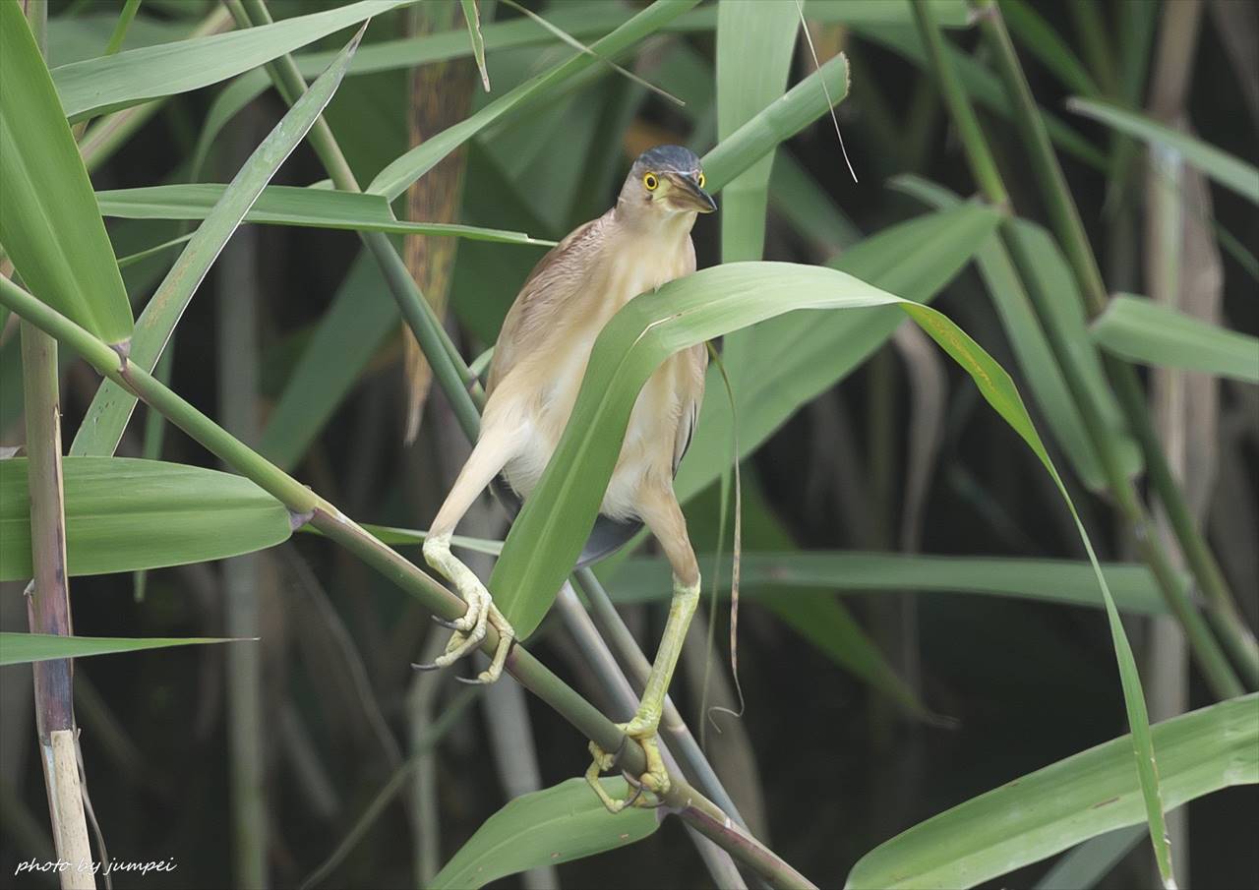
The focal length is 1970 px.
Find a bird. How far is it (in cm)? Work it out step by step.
Pixel: (548, 407)
Edge pixels: (598, 795), (648, 149)
Size in the image = sqrt((648 - 598)**2 + (795 - 149)**2) = 648 px
Actual size ~ 20.3 cm
Distance from the camera = focal length * actual size / size in the image = 1970 * 20.3 / 648 = 61.7 cm
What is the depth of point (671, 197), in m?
0.576
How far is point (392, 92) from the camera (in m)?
0.849
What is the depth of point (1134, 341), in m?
0.843
